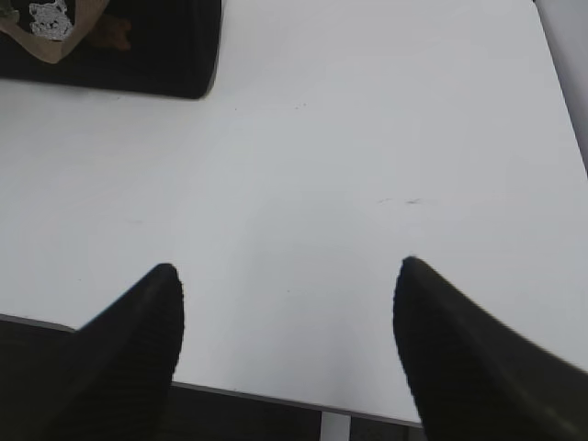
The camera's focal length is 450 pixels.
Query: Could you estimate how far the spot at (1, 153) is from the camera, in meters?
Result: Roughly 0.389m
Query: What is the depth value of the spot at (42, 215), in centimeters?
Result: Roughly 36.3cm
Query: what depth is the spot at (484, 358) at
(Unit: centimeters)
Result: Roughly 7.6cm
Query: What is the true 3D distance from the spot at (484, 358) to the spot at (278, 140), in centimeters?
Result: Roughly 36.4cm
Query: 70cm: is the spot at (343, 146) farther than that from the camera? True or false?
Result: False
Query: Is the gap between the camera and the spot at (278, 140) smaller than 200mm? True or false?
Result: False
